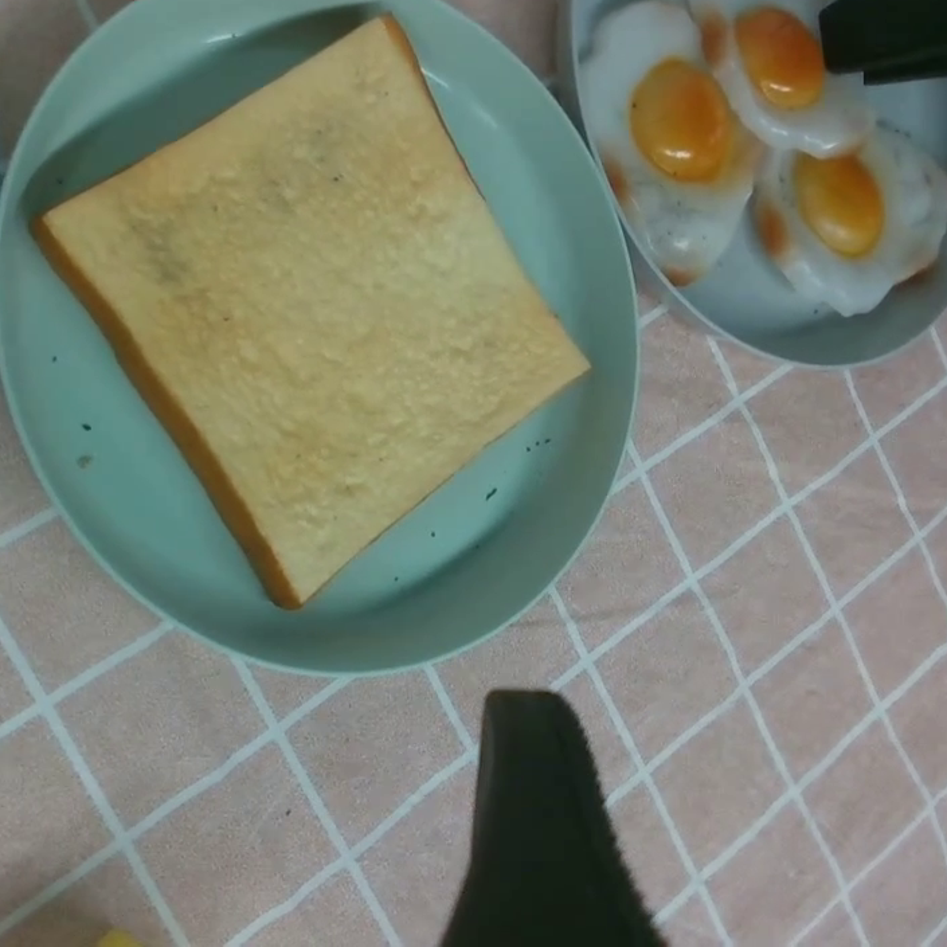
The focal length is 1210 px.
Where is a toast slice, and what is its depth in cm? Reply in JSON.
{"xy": [285, 263], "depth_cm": 30.9}
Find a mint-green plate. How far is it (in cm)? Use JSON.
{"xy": [214, 35], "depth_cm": 31.8}
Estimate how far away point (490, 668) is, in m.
0.351
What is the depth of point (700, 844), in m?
0.380
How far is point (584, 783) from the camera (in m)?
0.099
